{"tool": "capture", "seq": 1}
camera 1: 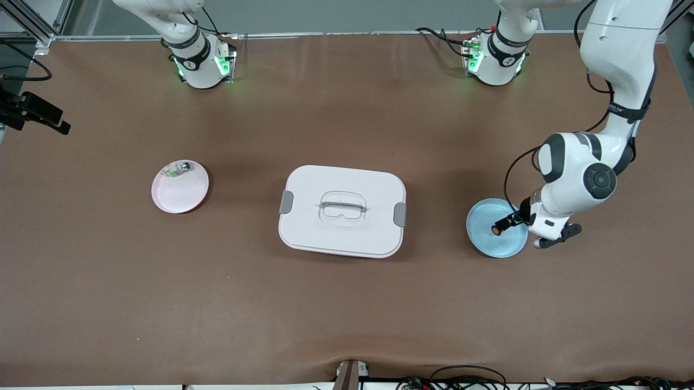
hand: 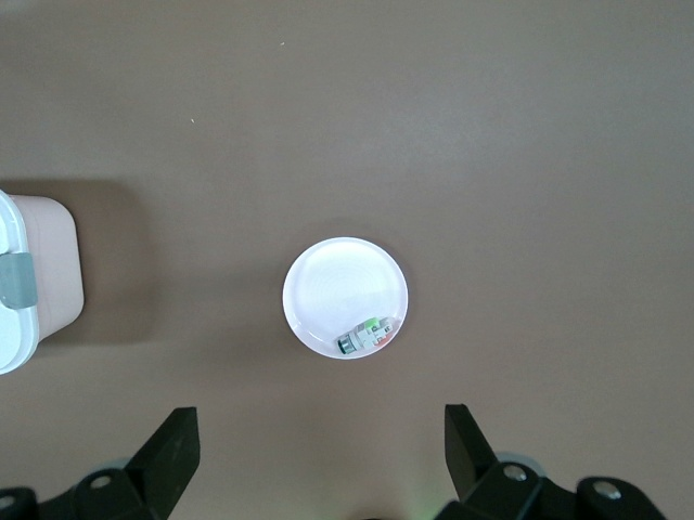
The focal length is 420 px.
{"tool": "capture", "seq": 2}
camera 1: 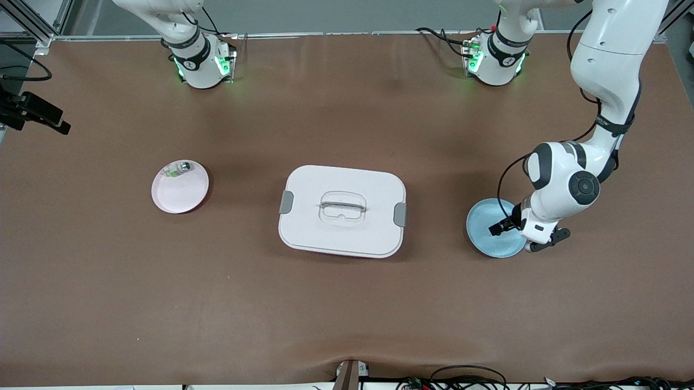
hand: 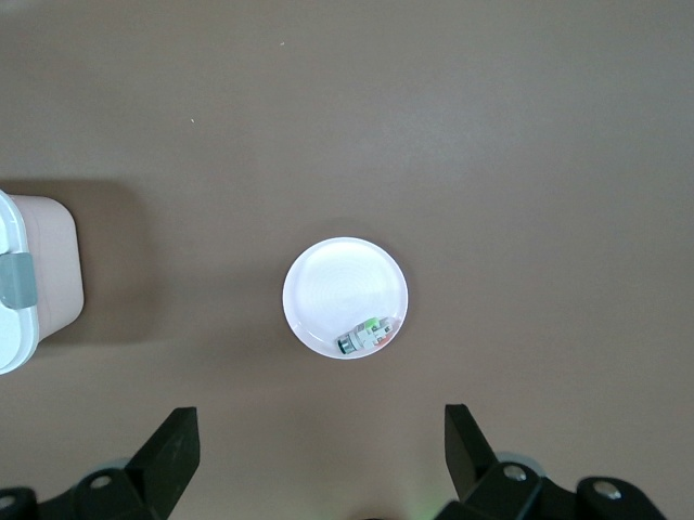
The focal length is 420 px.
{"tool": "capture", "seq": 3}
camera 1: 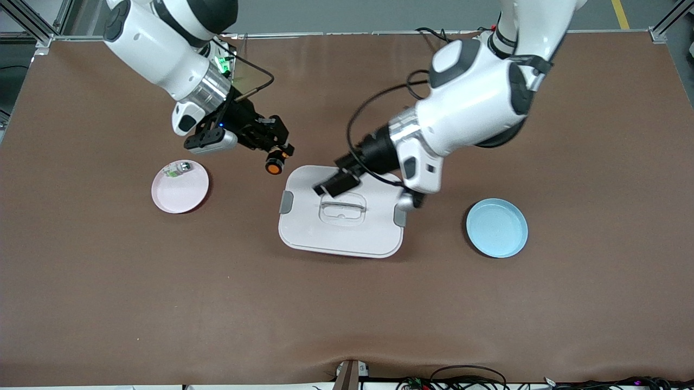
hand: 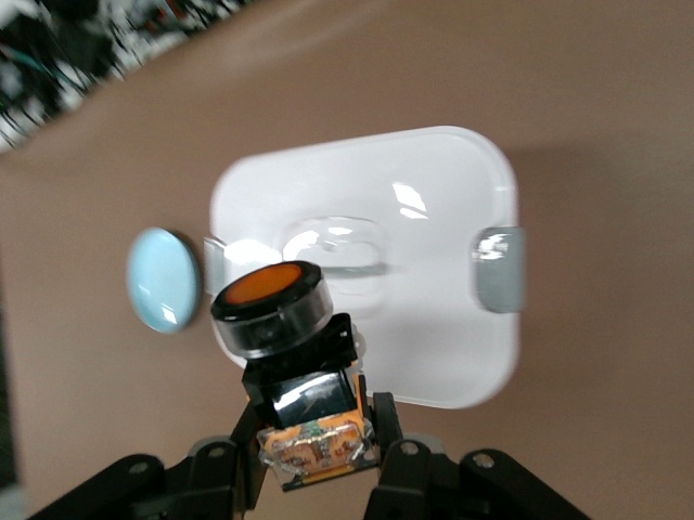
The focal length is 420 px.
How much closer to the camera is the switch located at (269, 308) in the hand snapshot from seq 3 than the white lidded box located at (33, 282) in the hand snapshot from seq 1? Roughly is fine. 15 inches
